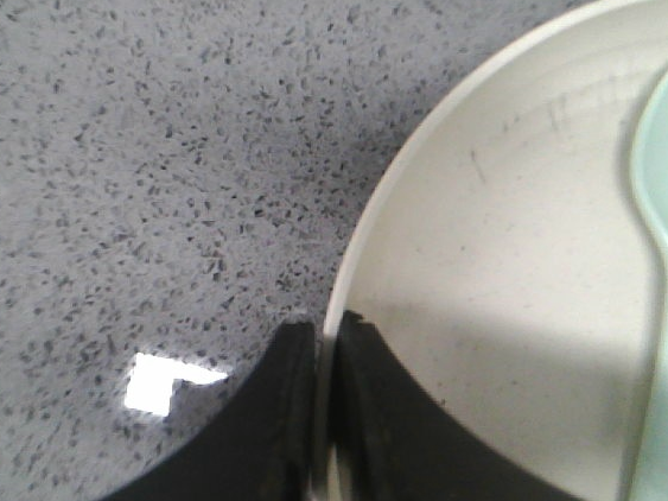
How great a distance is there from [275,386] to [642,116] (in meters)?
0.114

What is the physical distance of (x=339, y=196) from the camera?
6.49 inches

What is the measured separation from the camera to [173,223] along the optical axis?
16.6 cm

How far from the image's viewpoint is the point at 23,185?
16.8 cm

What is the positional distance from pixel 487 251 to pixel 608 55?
0.177 feet

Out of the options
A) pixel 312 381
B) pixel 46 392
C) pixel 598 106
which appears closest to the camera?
pixel 312 381

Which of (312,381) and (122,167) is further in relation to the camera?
(122,167)

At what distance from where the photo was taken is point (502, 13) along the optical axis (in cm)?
16.7

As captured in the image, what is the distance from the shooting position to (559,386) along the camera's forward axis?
0.158 meters

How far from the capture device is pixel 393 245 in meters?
0.146

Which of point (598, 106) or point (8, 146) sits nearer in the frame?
point (598, 106)

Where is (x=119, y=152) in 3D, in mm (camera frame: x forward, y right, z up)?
(168, -62, 28)

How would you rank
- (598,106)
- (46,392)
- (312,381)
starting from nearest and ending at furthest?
(312,381)
(598,106)
(46,392)

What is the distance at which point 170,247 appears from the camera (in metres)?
0.165

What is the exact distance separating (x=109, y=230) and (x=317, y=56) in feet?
0.257

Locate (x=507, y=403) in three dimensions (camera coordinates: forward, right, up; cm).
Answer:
(15.8, 4.6, -4.0)

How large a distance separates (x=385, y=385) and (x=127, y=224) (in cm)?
10.3

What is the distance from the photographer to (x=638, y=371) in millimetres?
158

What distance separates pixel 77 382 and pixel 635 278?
15.4 centimetres

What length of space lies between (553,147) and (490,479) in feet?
0.331

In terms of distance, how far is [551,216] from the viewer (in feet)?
0.498

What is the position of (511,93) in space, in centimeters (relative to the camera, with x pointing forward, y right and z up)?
(13.8, 4.2, 3.7)
